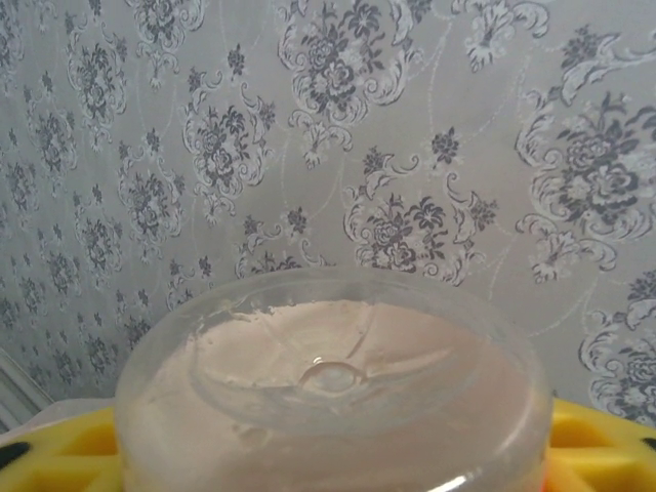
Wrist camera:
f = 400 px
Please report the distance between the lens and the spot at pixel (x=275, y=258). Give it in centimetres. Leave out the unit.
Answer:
23.1
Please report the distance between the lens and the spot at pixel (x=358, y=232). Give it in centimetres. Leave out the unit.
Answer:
19.7
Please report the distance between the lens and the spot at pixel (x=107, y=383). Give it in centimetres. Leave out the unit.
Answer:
39.6
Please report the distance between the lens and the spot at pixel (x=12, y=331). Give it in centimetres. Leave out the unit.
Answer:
48.3
